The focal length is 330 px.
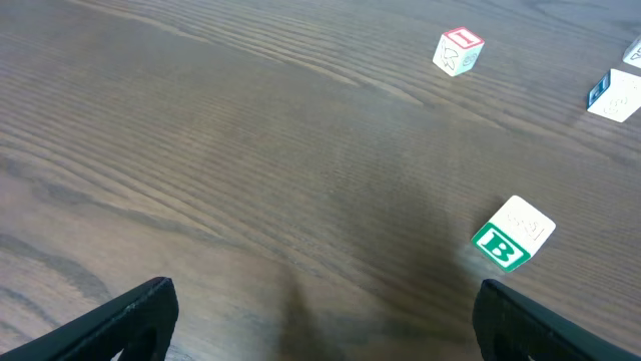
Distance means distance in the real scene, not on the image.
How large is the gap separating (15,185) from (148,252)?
0.379ft

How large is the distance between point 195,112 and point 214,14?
0.155 metres

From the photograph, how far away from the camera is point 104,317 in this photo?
0.069 m

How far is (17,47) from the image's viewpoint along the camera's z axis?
0.309 m

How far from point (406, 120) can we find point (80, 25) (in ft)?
1.136

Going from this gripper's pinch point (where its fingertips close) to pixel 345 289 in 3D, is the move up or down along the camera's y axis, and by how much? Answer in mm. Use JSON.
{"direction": "down", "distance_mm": 32}

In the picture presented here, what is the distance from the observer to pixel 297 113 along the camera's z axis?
278 millimetres

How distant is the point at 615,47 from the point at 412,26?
22.8 cm

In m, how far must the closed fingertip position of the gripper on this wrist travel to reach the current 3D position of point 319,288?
0.105

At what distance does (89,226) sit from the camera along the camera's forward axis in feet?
0.692

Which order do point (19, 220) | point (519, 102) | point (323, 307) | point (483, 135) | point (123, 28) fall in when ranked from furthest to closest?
point (123, 28)
point (519, 102)
point (483, 135)
point (19, 220)
point (323, 307)

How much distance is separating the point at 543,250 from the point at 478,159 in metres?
0.080

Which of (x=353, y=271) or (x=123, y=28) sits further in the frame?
(x=123, y=28)

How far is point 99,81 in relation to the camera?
288mm

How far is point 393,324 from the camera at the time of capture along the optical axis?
0.186 meters

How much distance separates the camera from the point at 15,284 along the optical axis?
0.188m

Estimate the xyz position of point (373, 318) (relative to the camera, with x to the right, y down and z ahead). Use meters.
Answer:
(0.029, 0.079, 0.188)

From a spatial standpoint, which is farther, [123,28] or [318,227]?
[123,28]

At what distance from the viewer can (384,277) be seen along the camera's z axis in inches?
7.95

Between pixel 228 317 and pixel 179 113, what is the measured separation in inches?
6.81

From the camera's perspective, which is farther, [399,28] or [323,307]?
[399,28]

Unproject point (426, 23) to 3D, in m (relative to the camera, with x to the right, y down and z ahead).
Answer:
(0.119, -0.180, 0.370)

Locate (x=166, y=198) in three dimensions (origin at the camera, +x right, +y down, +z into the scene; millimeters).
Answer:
(-109, 12, 226)

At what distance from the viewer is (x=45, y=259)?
0.647 feet

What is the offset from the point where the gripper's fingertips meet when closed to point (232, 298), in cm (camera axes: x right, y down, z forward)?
(-5.2, 3.5, 9.5)

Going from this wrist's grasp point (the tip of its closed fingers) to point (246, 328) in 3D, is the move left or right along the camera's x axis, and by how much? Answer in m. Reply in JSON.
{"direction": "left", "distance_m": 0.041}

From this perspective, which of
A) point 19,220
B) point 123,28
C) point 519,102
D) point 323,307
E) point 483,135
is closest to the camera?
point 323,307
